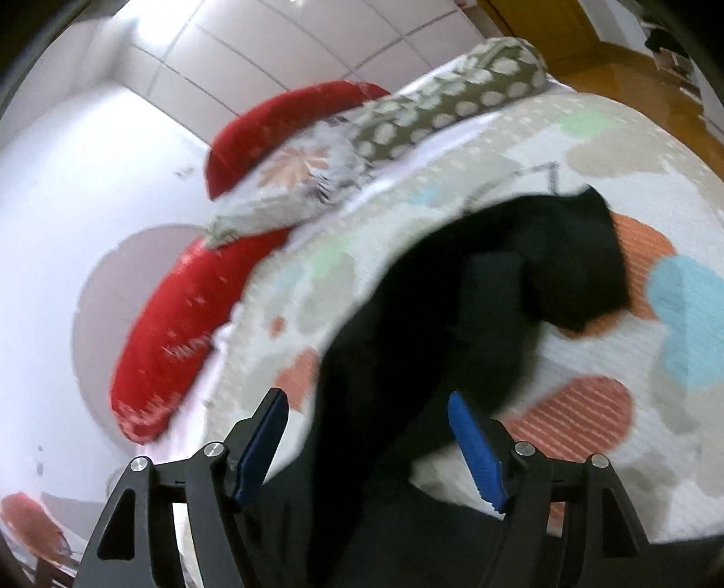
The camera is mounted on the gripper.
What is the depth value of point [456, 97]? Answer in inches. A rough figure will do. 13
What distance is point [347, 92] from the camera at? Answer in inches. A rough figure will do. 24
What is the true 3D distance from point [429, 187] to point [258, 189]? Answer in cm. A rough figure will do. 40
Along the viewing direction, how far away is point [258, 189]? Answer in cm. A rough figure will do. 55
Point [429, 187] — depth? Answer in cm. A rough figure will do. 35
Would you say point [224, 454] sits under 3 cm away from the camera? No.
